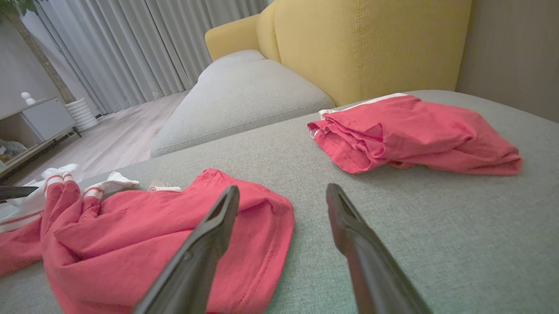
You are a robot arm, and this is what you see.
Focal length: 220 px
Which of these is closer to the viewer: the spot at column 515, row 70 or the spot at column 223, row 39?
The spot at column 515, row 70.
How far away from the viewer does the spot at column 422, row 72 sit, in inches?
Roughly 20.6 in.
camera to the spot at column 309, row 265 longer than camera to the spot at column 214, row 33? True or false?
False.
